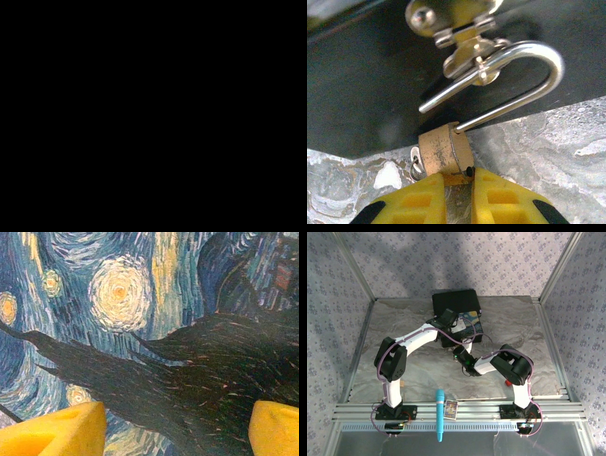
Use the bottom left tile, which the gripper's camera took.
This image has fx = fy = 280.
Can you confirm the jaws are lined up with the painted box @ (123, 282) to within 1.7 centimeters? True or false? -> False.
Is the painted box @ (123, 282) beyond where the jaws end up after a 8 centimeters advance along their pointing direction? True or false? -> False.
